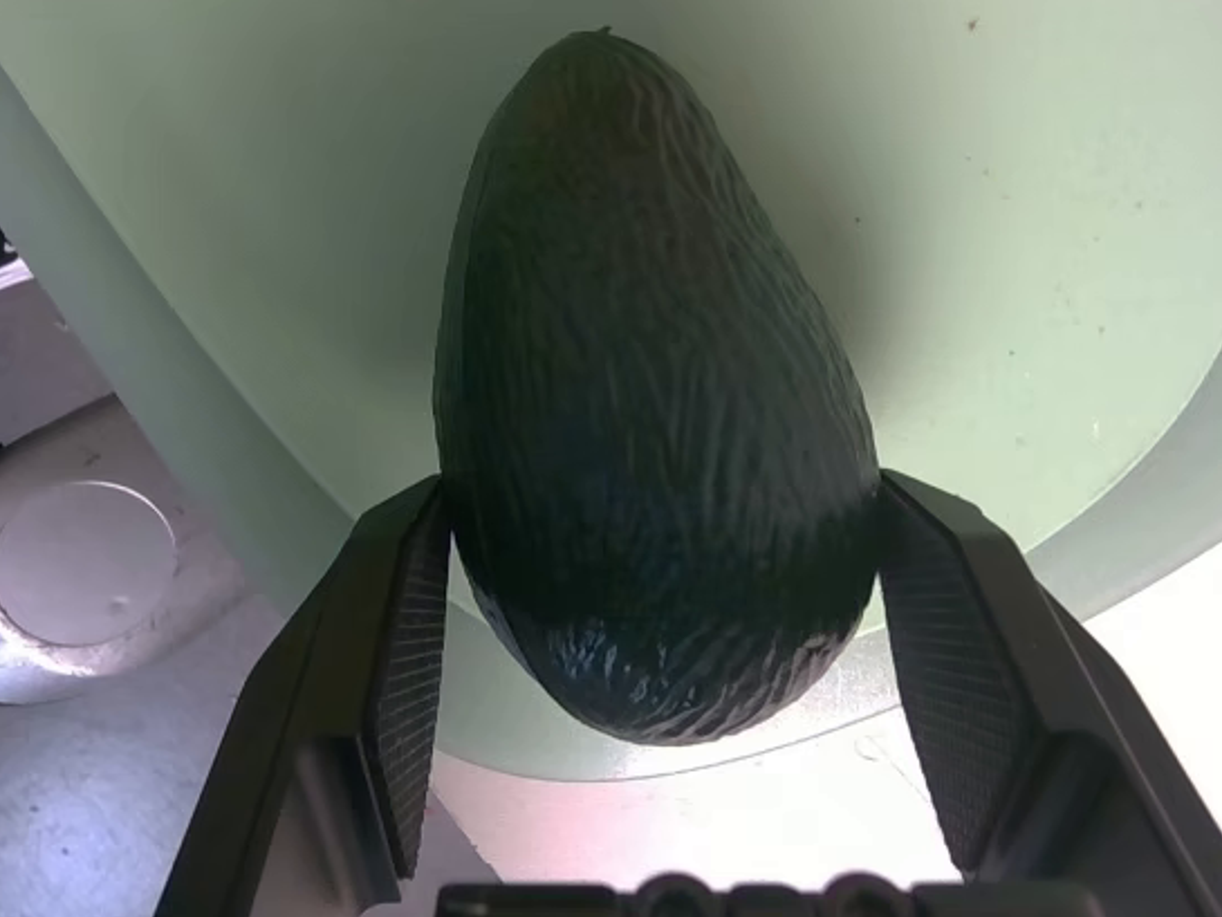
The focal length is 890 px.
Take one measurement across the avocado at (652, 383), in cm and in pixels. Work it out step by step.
True size ≈ 5.1 cm
Edge pixels: (444, 475), (822, 309)
Size in pixels = √((822 − 444)² + (475 − 309)²) = 413 px
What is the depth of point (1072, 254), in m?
0.145
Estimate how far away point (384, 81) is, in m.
0.144
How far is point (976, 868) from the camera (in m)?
0.089
